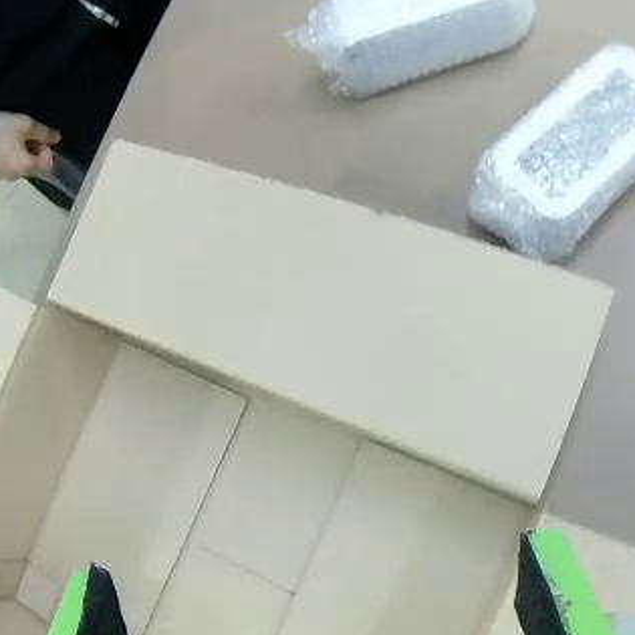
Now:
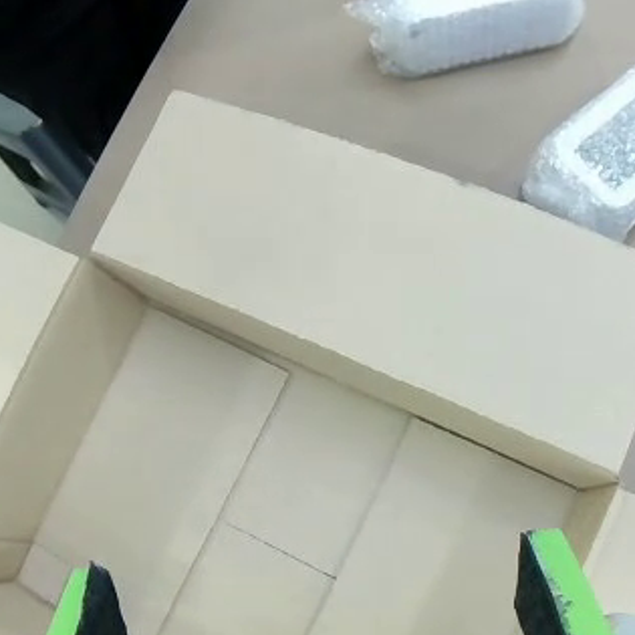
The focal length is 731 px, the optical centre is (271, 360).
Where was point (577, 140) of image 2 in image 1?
[517, 150]
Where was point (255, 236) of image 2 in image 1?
[187, 277]
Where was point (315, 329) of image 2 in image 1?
[242, 364]
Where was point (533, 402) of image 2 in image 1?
[450, 428]
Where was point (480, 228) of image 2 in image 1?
[397, 256]
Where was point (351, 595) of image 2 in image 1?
[310, 611]
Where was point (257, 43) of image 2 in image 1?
[215, 75]
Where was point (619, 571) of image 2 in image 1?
hidden
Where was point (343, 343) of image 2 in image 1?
[268, 377]
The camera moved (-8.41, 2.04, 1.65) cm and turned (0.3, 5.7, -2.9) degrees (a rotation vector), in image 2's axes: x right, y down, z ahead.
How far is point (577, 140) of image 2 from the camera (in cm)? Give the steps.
Same point in image 1: (517, 150)
Lens distortion: too large to triangulate
Depth ≈ 45.2 cm
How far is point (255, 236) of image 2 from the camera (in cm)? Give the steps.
Same point in image 1: (187, 277)
Lens distortion: small
With the camera's turn undone = (187, 277) rotated by (-0.3, -5.7, 2.9) degrees = (117, 273)
Parallax in x = 117 - 255 = -138 px
Pixels from centre = 117 - 271 = -154 px
Depth = (focal length * move right - pixels from centre * move ahead) / parallax = (731 * (-8.41) - (-154) * 1.65) / (-138) = (-6147.71 - (-254.1)) / (-138) = -5893.61 / (-138) = 42.7 cm
